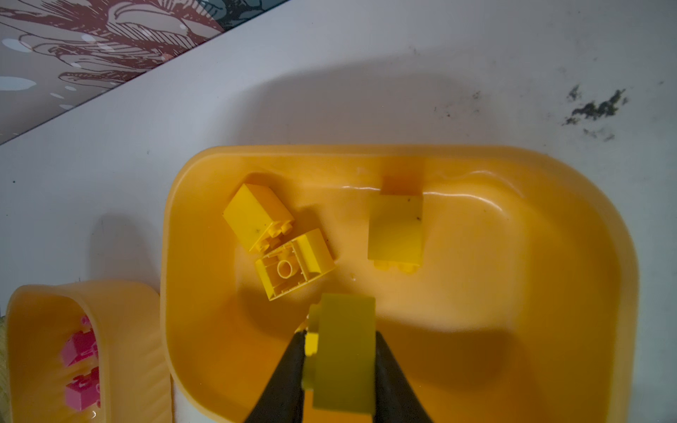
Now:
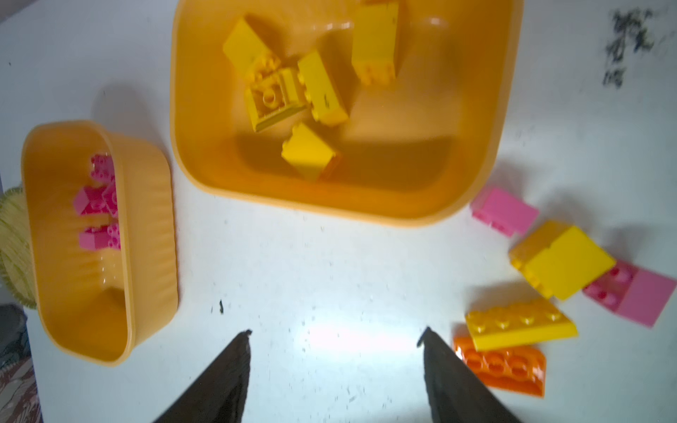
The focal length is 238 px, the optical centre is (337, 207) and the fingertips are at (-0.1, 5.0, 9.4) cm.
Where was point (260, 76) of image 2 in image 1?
[269, 246]
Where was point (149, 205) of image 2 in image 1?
[141, 373]
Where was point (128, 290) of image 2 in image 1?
out of view
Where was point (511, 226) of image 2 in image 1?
out of view
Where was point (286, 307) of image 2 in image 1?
out of view
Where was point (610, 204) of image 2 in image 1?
out of view
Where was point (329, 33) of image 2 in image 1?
[345, 191]
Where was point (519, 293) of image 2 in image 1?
out of view
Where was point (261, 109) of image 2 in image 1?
[276, 281]
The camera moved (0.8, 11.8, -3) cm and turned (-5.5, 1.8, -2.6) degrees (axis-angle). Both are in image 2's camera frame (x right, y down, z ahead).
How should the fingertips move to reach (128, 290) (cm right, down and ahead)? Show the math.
Match in image 1: out of view, so can't triangulate
Depth ≈ 23.4 cm
Right of the camera ≈ -20.7 cm
Down from the camera ≈ 7.7 cm
Offset = (right, down, depth) - fingertips = (-20.7, 7.7, 23.4) - (-0.1, 5.0, 9.4) = (-20.6, 2.7, 14.0) cm
Is that point where the fingertips would close? no
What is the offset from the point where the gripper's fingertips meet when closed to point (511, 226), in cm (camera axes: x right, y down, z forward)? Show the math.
Match in image 1: out of view, so can't triangulate
Depth ≈ 16.3 cm
Right of the camera = (x - centre x) · depth / focal length = (511 - 337) · 16.3 / 238 = 11.9 cm
Down from the camera = (y - centre y) · depth / focal length = (226 - 207) · 16.3 / 238 = 1.3 cm
Offset = (right, down, depth) - fingertips = (11.9, 1.3, 16.3) - (-0.1, 5.0, 9.4) = (12.0, -3.7, 6.9) cm
Is that point where the fingertips would close? no
